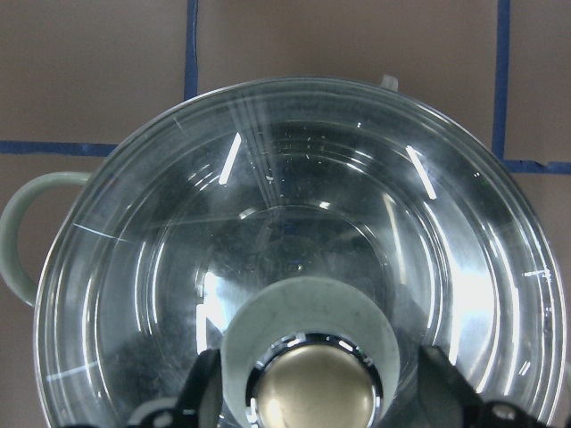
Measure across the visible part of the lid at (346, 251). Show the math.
Real size ≈ 22.8 cm
Endpoints: (51, 252), (548, 251)
Size in pixels = √((548 - 51)² + (252 - 251)²) = 497 px
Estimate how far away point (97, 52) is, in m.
0.317
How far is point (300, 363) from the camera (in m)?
0.133
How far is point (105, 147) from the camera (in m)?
0.321
